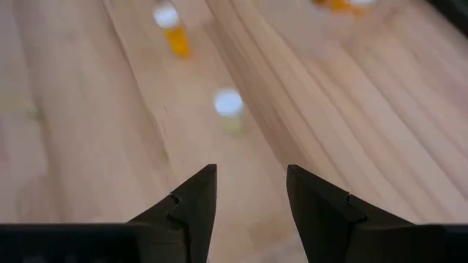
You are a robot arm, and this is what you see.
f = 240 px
### Tell me the gap between the fingertips and the pale bottle @ (228, 106).
1. 305 millimetres
2. 191 millimetres
3. 119 millimetres
4. 489 millimetres
3

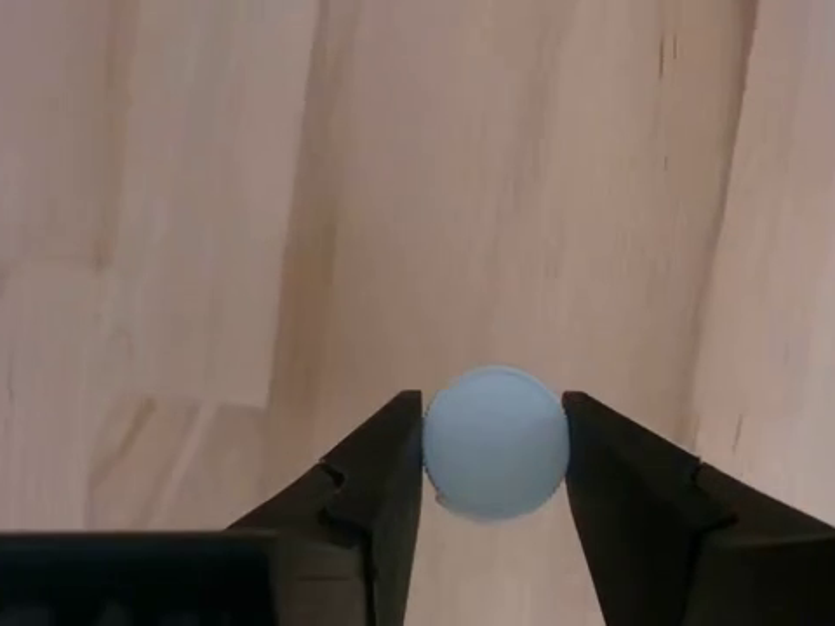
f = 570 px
### Tell me the gap between the fingertips and the round white cap @ (494, 442).
1. 19 millimetres
2. 41 millimetres
3. 88 millimetres
1

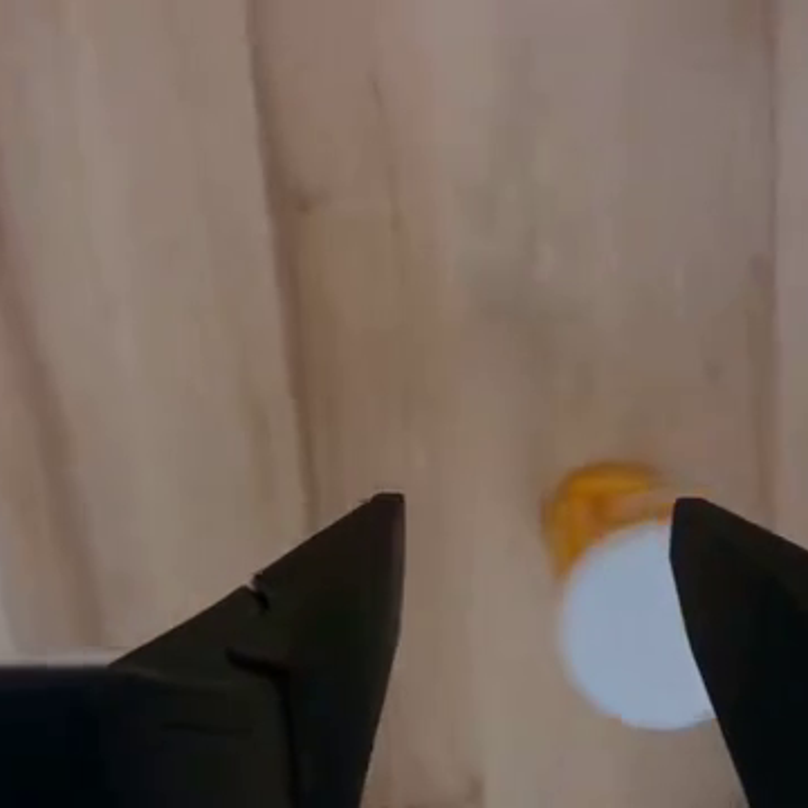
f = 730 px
### Tell me the gap between the fingertips and the white-capped medicine bottle @ (631, 622).
1. 107 millimetres
2. 68 millimetres
3. 44 millimetres
2

